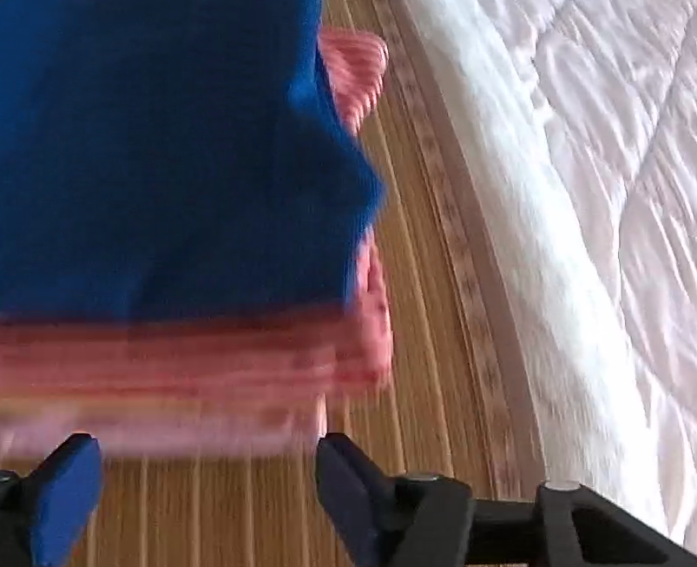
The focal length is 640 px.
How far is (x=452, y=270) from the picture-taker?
16.29 inches

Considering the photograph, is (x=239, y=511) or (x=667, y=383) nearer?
(x=239, y=511)

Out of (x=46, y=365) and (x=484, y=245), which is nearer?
(x=46, y=365)

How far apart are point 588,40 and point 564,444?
38.28 inches

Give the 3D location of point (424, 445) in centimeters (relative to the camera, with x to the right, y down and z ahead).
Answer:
(4.4, 8.8, 34.9)

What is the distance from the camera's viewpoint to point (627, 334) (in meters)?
0.762

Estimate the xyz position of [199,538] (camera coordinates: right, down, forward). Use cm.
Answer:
(-7.2, 13.1, 30.5)

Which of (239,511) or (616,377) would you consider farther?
(616,377)

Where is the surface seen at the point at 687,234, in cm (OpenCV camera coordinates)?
(51.6, -7.2, 87.4)

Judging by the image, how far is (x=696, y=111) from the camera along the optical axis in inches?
41.56

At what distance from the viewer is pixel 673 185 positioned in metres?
0.926

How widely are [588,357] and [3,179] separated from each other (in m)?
0.345

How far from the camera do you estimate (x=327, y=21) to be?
541mm

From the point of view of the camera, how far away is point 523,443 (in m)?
0.357

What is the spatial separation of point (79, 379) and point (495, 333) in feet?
0.839

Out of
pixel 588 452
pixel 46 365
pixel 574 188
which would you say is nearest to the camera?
pixel 46 365

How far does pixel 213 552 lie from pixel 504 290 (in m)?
0.238

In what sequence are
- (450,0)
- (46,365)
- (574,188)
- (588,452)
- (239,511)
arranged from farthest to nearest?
(574,188) > (450,0) > (588,452) > (239,511) > (46,365)

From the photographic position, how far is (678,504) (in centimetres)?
65.0

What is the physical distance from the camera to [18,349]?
219 mm

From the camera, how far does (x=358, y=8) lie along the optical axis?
559 mm

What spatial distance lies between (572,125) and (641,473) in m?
0.714

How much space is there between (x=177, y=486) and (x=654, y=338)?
2.172 feet
